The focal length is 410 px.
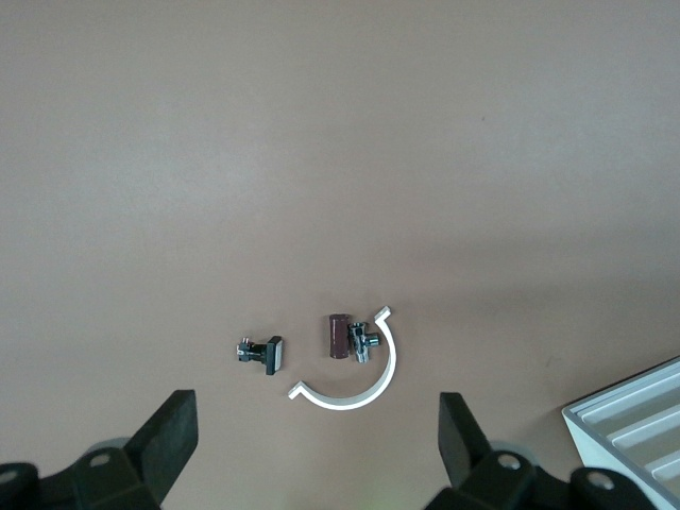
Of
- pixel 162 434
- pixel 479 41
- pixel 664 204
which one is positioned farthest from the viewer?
pixel 664 204

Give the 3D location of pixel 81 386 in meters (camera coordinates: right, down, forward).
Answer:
(-0.402, 0.194, 0.626)

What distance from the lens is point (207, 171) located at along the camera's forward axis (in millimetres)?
587

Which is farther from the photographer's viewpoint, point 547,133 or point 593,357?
point 593,357

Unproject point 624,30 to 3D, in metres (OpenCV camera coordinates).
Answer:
(0.394, -0.322, 0.573)

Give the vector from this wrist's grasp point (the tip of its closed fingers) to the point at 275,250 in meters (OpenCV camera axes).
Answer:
(-0.089, -0.076, 0.440)

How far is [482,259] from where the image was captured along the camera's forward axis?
61.3 centimetres

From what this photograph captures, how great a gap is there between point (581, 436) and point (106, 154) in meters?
0.794

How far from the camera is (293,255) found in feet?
1.988

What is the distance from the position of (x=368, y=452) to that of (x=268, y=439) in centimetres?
15.9

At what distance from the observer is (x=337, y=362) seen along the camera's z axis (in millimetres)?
630

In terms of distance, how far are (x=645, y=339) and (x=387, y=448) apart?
1.443 ft

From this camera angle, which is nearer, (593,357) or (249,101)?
(249,101)

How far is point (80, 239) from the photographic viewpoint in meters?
0.596

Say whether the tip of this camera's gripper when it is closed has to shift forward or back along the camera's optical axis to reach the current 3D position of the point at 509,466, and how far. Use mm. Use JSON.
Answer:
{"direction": "back", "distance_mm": 61}

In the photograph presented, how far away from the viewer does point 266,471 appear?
65.1cm

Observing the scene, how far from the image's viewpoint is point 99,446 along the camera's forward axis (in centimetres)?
63.9

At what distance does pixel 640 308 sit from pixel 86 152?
855 millimetres

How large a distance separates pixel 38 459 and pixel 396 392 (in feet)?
1.868

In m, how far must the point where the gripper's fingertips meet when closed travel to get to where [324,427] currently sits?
0.520

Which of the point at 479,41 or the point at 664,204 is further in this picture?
the point at 664,204

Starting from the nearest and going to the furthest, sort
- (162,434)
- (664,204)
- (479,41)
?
(162,434)
(479,41)
(664,204)

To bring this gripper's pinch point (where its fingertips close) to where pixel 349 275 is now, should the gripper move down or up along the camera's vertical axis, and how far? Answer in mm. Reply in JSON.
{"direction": "up", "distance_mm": 38}

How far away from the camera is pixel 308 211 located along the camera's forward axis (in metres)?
0.598

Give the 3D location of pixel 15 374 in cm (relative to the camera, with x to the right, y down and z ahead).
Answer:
(-49.8, 17.5, 62.0)

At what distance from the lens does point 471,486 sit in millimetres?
94

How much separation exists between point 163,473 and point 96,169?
58.0 cm
